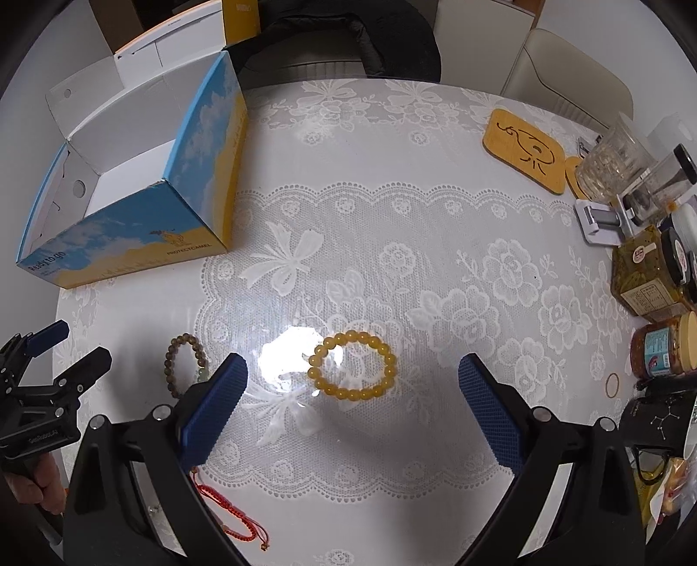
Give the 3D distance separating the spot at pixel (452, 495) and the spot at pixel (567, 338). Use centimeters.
19.8cm

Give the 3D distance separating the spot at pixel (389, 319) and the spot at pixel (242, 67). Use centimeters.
52.4cm

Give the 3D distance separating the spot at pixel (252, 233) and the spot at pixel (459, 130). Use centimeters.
29.4cm

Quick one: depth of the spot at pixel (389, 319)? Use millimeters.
227mm

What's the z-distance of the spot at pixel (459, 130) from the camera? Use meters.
0.302m

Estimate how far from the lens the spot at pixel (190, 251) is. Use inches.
9.0in

